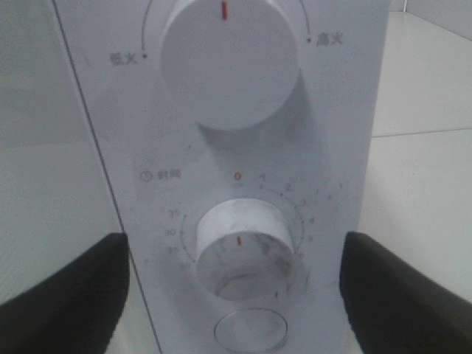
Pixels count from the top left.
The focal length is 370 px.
**side-to-side offset of the round button from fingertips**
0.008 m right

**How far is it, along the gripper's heading, from the fingertips to the round button?**
Approx. 0.037 m

**how far is the round button off the gripper line vertically in the hand cam**
0.067 m down

